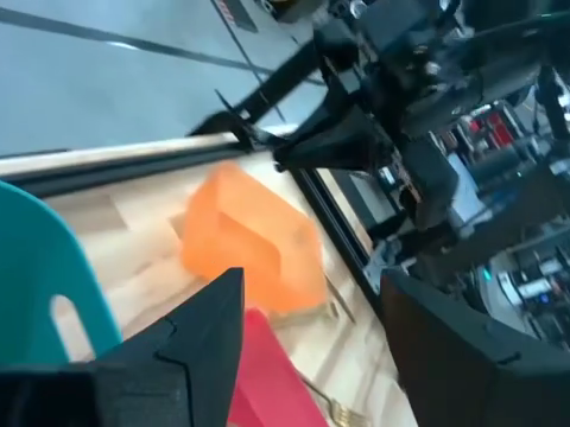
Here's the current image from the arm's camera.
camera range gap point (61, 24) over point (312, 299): 1192 mm
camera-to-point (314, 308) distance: 568 mm
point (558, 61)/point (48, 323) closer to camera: point (48, 323)
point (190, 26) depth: 2610 mm
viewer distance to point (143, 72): 1960 mm
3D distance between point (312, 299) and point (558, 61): 335 mm
